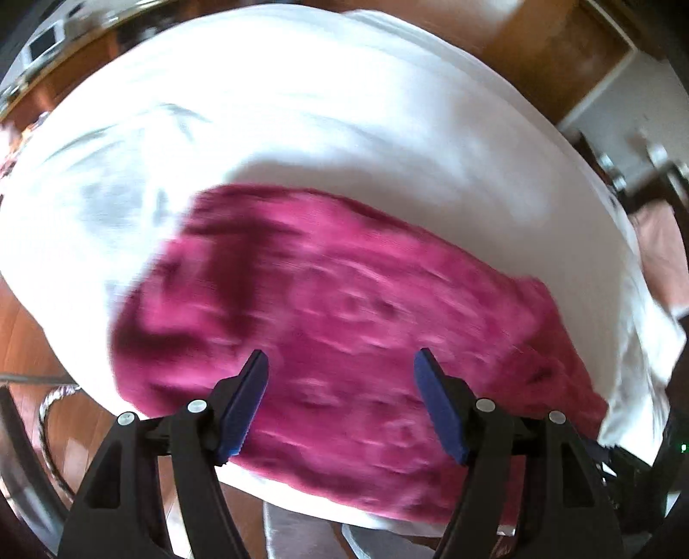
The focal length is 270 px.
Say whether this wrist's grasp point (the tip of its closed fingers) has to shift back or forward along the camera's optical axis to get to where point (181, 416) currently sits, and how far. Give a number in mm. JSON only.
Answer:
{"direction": "back", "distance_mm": 66}

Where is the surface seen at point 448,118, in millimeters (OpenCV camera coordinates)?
(156, -250, 324)

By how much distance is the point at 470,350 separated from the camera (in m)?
0.21

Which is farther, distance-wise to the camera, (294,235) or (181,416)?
(294,235)

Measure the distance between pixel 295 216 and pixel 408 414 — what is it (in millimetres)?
170

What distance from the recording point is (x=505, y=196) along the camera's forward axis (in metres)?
0.32

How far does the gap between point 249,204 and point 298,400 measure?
0.480 feet

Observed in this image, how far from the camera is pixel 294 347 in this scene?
0.18m

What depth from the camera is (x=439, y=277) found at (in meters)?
0.20

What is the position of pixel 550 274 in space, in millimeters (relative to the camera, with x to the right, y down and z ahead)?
(298, -16, 302)

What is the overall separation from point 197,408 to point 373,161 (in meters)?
0.29

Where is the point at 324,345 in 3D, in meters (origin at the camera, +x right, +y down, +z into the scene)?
(-0.014, 0.043, 0.186)

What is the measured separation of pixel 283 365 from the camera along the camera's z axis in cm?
17.3

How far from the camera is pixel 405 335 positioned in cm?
19.9

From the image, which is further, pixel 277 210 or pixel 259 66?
pixel 259 66

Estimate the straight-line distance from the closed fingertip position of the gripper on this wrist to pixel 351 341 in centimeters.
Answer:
6.1

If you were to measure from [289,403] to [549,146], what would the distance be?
0.64 m

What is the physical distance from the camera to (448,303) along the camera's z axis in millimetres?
206

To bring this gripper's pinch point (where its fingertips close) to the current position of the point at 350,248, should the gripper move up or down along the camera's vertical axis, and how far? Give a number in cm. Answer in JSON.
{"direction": "up", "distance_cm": 6.2}

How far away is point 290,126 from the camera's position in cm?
27.5

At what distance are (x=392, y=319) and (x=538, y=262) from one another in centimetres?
26.3

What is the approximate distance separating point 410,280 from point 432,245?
0.03 meters

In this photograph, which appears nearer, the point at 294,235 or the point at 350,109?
the point at 294,235

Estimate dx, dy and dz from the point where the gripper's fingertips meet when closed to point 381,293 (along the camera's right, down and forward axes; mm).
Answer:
(28, -28, 69)

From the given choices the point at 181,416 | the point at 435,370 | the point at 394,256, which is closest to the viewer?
the point at 181,416

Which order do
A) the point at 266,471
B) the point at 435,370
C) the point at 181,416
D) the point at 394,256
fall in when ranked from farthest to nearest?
the point at 394,256
the point at 266,471
the point at 435,370
the point at 181,416

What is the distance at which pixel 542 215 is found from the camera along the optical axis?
0.33m
